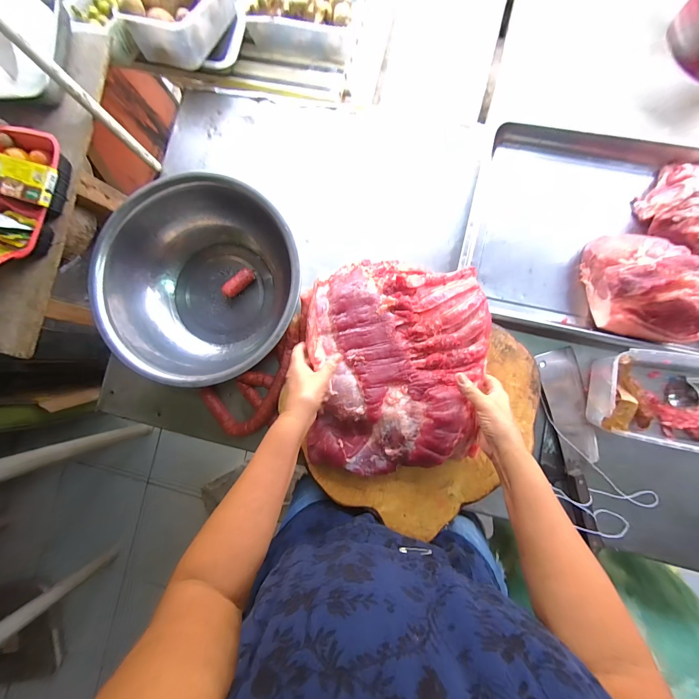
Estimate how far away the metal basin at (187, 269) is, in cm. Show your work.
Edge pixels: (193, 172), (193, 387)
Real size ≈ 41.1 cm
Apparent size = 387 - 172 = 215 px
Focal length ≈ 320 px
Depth = focal length × real size / apparent size = 320 × 41.1 / 215 = 61.2 cm
